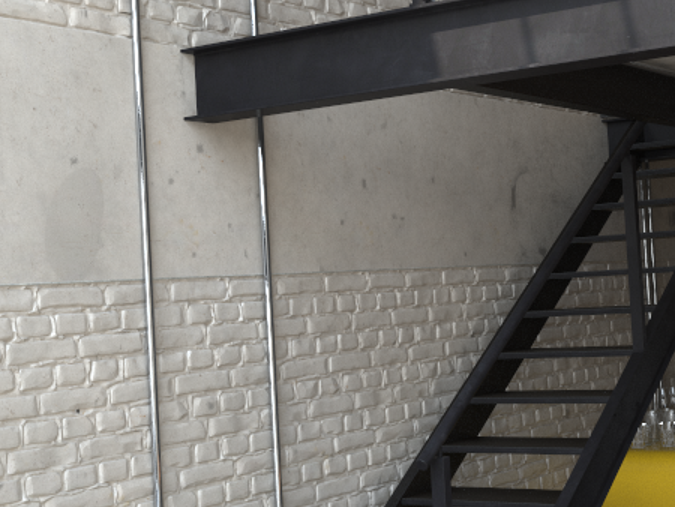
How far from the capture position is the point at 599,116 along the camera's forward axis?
7.11 metres

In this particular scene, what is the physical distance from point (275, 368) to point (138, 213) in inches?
31.6

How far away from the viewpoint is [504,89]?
13.9 ft

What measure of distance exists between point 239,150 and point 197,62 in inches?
14.0

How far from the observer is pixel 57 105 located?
413cm

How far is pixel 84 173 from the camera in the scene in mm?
4204

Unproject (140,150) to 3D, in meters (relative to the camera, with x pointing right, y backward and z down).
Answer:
(-0.63, -4.37, -0.33)

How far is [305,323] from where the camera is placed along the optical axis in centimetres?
502

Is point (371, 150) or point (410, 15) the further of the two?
point (371, 150)

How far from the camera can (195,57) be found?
4.61m

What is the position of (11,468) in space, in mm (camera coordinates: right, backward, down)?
(-919, -3934, 611)

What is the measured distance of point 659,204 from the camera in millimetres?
6249

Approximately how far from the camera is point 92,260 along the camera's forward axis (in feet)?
13.8

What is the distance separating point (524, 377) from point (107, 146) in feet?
8.94

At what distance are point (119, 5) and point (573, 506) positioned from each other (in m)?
2.31

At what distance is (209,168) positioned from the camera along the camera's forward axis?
4.64m

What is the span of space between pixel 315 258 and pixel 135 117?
1005 mm

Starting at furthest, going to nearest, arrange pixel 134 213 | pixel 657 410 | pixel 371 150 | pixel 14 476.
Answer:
pixel 657 410 > pixel 371 150 > pixel 134 213 > pixel 14 476

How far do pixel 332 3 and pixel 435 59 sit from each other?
1.34m

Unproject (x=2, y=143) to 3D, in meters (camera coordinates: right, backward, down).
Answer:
(-0.96, -3.97, -0.32)

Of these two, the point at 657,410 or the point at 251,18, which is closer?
the point at 251,18

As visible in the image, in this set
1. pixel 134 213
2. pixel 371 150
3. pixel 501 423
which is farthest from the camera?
pixel 501 423

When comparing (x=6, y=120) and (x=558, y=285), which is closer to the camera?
(x=6, y=120)
